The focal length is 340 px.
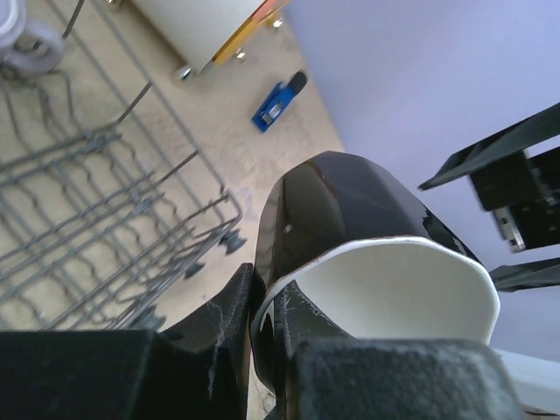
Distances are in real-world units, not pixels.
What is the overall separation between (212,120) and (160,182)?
0.151 metres

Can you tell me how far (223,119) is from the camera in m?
0.539

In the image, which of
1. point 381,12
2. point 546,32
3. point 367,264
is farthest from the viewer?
point 381,12

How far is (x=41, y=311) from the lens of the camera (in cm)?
30.3

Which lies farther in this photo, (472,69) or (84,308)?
(472,69)

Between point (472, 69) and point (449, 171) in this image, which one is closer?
point (449, 171)

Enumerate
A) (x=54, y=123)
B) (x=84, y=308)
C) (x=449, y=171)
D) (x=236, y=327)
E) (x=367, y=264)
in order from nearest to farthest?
1. (x=236, y=327)
2. (x=367, y=264)
3. (x=449, y=171)
4. (x=84, y=308)
5. (x=54, y=123)

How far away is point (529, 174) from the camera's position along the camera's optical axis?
26.6 cm

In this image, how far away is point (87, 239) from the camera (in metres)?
0.348

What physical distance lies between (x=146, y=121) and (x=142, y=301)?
0.828ft

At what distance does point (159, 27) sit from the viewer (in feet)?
1.406

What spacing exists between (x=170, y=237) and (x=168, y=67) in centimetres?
25.2

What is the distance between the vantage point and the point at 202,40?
0.399m

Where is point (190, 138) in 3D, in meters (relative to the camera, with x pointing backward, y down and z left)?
(-0.475, -0.104, 0.131)

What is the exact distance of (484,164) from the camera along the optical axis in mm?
261

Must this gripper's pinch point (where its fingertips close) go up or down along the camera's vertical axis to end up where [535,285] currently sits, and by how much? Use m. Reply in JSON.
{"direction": "down", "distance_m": 0.029}

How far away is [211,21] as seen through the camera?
376mm

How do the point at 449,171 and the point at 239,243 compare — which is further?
the point at 239,243

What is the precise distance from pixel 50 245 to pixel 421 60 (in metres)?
0.698

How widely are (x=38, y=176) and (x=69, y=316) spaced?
0.461ft

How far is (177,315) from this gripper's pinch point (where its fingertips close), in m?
0.289

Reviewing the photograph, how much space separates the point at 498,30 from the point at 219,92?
19.80 inches

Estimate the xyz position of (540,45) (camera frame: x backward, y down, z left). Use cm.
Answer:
(-57.0, -28.2, -43.3)

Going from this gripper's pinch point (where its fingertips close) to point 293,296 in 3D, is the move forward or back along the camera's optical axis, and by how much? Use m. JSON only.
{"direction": "back", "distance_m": 0.045}

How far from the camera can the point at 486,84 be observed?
24.61 inches

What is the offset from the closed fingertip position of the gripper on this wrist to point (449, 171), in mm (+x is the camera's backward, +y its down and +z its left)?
(-115, -57, -137)

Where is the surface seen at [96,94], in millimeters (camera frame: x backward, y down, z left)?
(-400, -140, 223)
